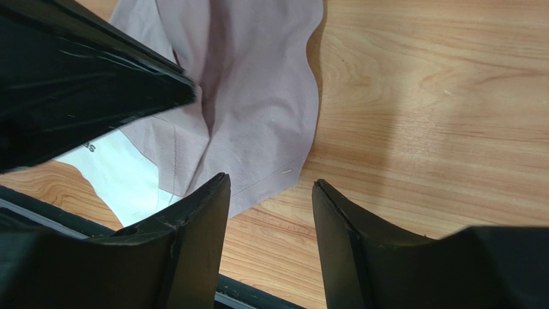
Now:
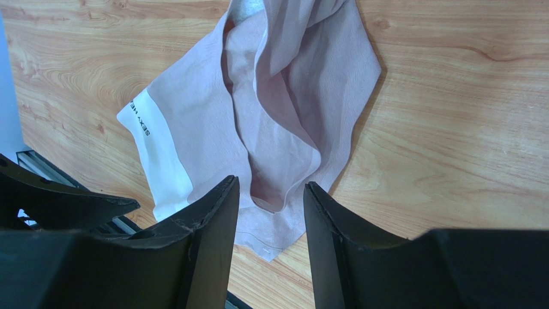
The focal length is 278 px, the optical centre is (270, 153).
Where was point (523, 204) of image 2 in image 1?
[529, 85]
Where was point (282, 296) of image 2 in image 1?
[268, 252]
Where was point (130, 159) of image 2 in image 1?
hidden
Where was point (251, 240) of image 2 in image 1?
hidden
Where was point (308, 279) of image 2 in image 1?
[299, 223]
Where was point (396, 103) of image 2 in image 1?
out of view
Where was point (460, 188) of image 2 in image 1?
[468, 80]
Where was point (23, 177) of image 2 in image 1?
out of view
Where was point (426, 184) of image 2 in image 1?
[433, 83]
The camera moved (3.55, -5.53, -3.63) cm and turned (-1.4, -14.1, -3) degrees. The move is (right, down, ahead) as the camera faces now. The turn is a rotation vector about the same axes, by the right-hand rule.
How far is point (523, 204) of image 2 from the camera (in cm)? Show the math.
Match in image 1: (529, 85)
Lens distortion: small
Without the rotation = (529, 85) rotated by (1.4, 14.1, 3) degrees = (708, 73)
Shift in x = 708 - 523 = 185 px
Pixels from centre = 708 - 270 = 438 px
Depth = (focal length × move right - pixels from centre × move ahead) / shift = (278 × 3.55 - 438 × (-3.63)) / 185 = (986.9 - (-1589.94)) / 185 = 2576.84 / 185 = 13.9 cm
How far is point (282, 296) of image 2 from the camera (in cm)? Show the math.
Match in image 1: (268, 252)
Lens distortion: small
Without the rotation = (268, 252) rotated by (1.4, 14.1, 3) degrees = (332, 248)
Shift in x = 332 - 282 = 50 px
Pixels from centre = 332 - 270 = 62 px
Depth = (focal length × move right - pixels from centre × move ahead) / shift = (278 × 3.55 - 62 × (-3.63)) / 50 = (986.9 - (-225.06)) / 50 = 1211.96 / 50 = 24.2 cm
